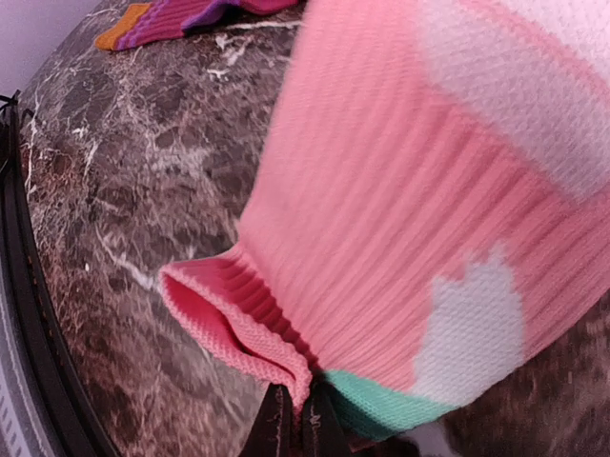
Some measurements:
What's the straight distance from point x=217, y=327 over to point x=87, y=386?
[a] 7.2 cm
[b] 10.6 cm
b
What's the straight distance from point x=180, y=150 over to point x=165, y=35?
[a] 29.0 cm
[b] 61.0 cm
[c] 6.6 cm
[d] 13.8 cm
d
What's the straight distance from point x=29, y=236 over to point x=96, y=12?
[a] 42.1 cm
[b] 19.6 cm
a
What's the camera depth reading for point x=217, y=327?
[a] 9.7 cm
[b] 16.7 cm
a
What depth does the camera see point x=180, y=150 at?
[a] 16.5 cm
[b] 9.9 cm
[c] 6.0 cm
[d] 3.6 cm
a
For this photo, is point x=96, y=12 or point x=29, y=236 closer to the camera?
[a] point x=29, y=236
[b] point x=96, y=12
a
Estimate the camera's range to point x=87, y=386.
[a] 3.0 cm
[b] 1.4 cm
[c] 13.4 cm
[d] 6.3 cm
c
